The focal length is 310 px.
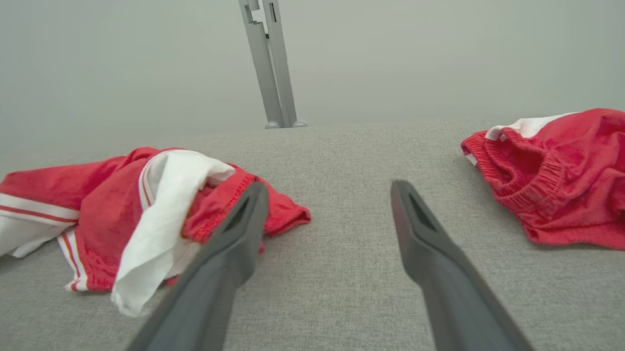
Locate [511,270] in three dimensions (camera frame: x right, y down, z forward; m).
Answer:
(0.140, 0.067, 0.217)

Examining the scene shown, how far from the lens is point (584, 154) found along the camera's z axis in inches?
9.28

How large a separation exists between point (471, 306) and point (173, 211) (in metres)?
0.15

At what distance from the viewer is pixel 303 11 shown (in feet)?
1.99

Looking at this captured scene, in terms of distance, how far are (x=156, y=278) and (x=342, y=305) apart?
4.60 inches

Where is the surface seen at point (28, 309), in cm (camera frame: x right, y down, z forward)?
(-22.2, 10.5, 24.0)

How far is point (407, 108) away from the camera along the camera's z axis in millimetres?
698

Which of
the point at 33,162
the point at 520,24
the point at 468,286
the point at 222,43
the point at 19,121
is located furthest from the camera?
the point at 19,121

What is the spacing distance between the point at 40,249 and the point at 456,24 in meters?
0.71

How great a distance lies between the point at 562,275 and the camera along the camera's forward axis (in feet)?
0.69

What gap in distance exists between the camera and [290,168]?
0.35 metres

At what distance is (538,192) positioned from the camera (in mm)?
218

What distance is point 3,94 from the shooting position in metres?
0.81

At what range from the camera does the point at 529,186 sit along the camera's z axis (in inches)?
8.69

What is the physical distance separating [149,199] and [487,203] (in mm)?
270

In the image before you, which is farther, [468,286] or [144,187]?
[144,187]

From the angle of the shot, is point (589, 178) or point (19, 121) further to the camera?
point (19, 121)

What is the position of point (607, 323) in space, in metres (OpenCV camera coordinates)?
(0.178, 0.090, 0.180)

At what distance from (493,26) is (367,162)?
0.46 metres

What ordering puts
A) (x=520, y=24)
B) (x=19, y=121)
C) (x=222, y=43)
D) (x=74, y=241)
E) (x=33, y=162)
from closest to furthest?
(x=74, y=241) → (x=33, y=162) → (x=520, y=24) → (x=222, y=43) → (x=19, y=121)

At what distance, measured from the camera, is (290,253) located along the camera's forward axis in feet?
0.82

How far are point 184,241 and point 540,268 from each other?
237mm

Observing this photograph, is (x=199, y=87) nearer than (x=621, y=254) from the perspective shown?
No
